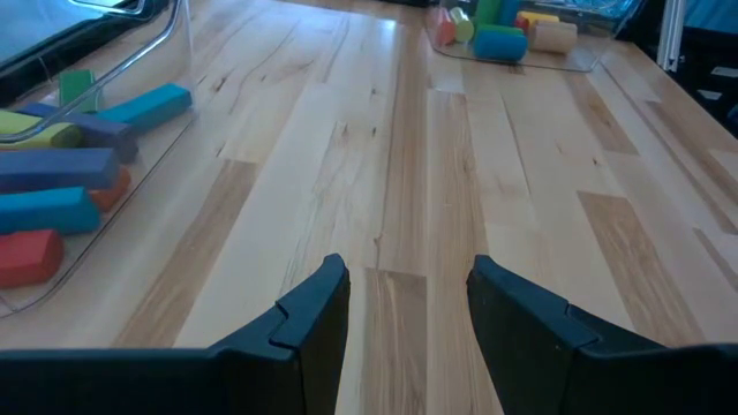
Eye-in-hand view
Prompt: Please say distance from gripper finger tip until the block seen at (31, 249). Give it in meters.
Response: 0.210m

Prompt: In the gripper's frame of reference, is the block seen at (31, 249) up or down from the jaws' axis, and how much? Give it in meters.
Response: 0.031m down

